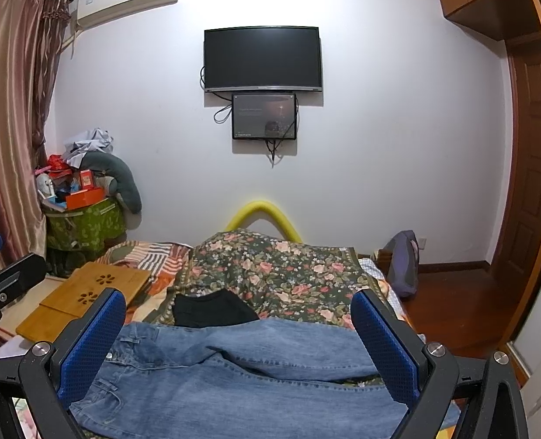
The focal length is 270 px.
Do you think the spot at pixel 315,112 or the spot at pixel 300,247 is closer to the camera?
spot at pixel 300,247
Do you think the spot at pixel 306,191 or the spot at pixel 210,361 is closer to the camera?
spot at pixel 210,361
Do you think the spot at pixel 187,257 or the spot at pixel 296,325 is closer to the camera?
spot at pixel 296,325
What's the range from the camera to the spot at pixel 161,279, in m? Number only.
1.077
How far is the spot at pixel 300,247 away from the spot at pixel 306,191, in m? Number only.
0.799
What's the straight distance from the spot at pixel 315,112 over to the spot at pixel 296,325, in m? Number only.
1.393
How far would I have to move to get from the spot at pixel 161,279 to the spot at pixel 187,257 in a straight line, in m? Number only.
0.177
